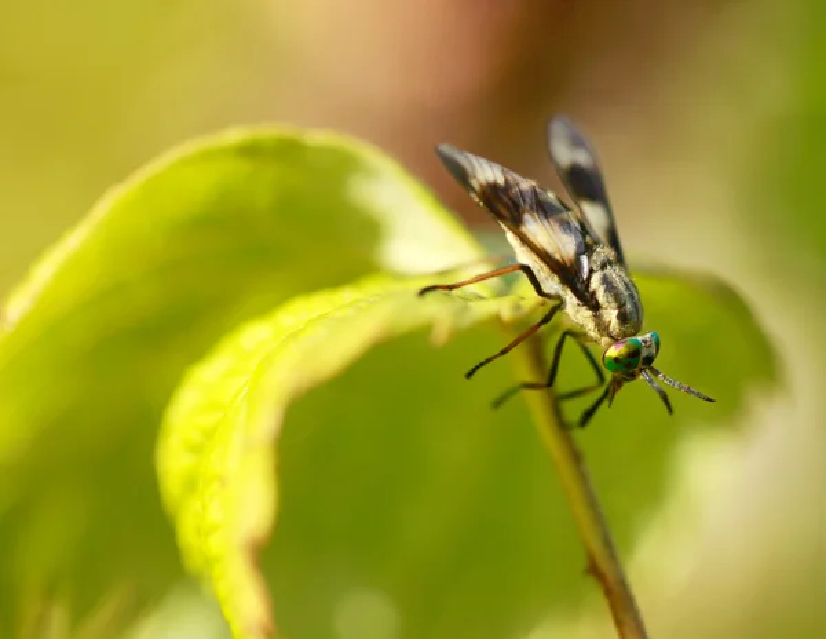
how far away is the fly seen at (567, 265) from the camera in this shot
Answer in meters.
That's 0.056 m.
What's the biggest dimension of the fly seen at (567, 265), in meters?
About 0.011 m, I think.
